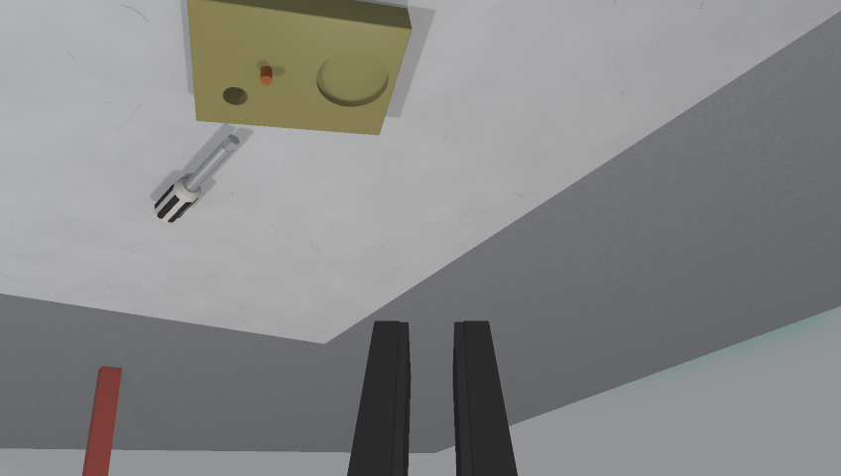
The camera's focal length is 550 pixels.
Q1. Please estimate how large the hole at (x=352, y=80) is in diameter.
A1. 5 cm

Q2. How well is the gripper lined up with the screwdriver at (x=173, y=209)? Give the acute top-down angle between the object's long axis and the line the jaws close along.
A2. 44 degrees

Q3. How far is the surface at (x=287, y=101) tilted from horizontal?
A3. 0 degrees

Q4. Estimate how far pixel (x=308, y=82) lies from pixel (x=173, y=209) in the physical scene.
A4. 18 cm

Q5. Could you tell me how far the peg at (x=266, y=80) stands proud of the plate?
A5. 1 cm

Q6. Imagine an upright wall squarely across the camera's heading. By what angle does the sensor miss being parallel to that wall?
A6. 31 degrees

